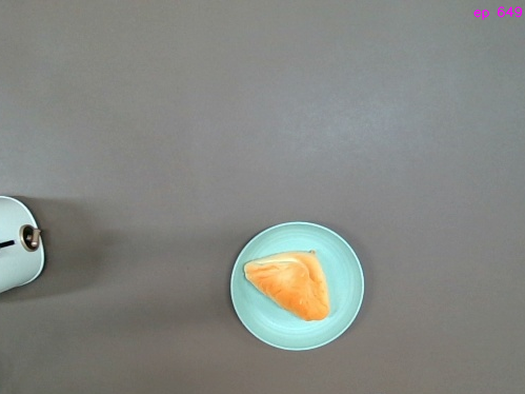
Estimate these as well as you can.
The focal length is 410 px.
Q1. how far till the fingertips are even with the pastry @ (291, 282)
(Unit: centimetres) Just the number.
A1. 42.6

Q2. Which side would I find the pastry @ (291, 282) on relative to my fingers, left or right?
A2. right

